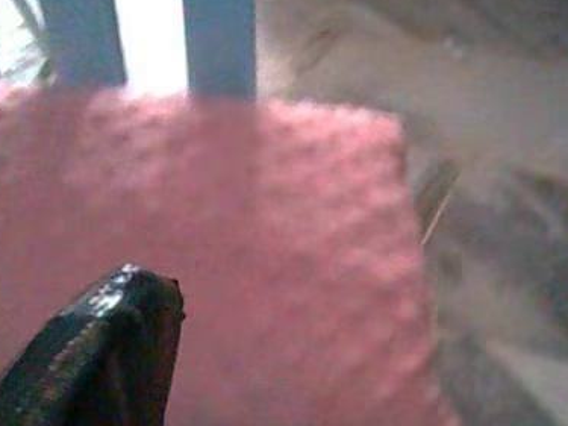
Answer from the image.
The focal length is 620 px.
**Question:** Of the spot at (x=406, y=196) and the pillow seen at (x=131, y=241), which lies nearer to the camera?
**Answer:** pillow seen at (x=131, y=241)

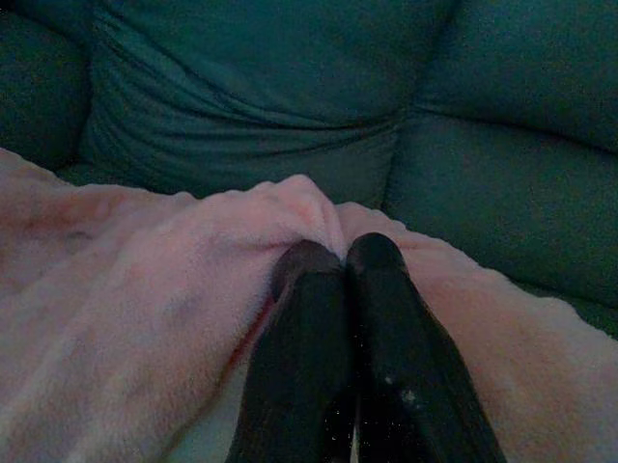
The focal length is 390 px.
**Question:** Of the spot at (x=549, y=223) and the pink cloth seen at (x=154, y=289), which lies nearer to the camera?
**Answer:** pink cloth seen at (x=154, y=289)

